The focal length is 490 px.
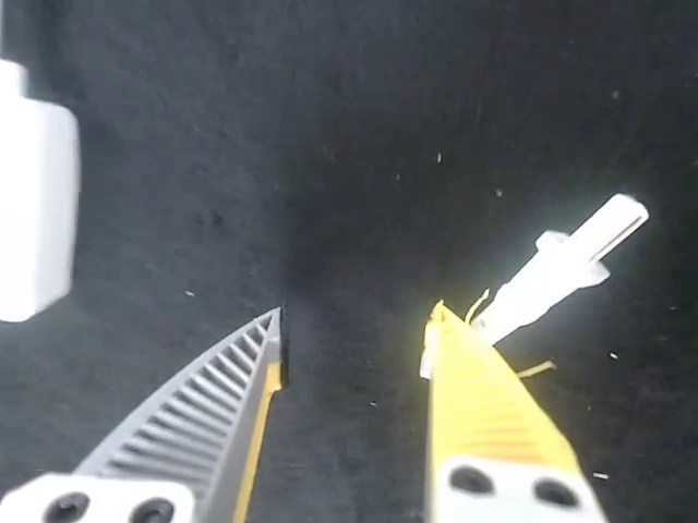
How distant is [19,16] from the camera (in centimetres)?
11.6

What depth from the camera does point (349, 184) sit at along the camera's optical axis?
0.400ft

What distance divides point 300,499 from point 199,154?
0.104 m

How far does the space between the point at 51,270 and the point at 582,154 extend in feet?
0.435

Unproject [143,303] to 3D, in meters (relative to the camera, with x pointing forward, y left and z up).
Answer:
(0.133, 0.052, -0.013)

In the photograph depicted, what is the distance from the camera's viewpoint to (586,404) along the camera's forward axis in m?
0.135

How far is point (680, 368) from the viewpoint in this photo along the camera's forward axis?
0.429 ft

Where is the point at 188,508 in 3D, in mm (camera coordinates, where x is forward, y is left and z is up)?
(68, 20, -35)

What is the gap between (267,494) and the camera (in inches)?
5.85

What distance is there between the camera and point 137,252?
0.425ft

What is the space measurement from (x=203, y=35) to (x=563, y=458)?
0.369 ft

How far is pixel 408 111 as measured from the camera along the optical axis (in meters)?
0.117

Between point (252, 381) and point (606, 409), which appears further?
point (606, 409)

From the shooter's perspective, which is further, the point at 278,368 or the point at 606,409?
the point at 606,409

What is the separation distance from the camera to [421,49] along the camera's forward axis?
0.373 ft

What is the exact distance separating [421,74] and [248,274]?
0.065 m

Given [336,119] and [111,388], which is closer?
[336,119]

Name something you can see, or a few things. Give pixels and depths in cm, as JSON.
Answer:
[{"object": "white block", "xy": [33, 207], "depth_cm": 11.4}]
